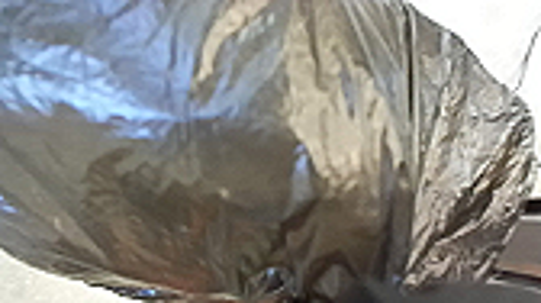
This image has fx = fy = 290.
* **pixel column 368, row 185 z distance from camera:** 12 centimetres
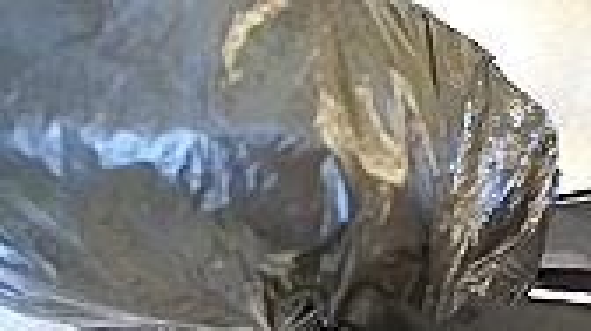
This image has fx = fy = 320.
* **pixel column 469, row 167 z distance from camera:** 13 centimetres
